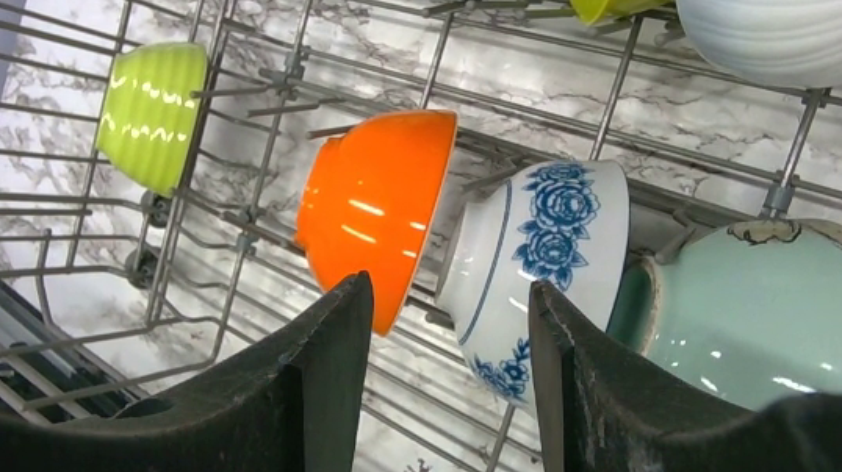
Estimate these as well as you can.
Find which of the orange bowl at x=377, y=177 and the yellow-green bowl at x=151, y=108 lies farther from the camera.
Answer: the yellow-green bowl
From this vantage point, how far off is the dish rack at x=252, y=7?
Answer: ~47.8 cm
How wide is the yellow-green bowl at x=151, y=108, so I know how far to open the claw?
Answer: ~5.8 cm
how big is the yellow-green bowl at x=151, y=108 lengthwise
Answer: ~8.6 cm
